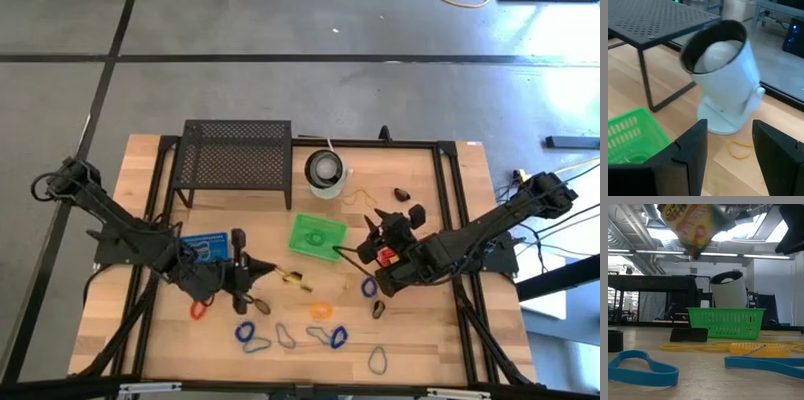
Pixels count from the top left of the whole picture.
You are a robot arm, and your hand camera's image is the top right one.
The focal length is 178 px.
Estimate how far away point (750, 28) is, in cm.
317.1
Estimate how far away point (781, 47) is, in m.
2.77
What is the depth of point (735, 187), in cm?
27.7
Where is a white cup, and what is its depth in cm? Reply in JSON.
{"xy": [724, 73], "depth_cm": 23.7}
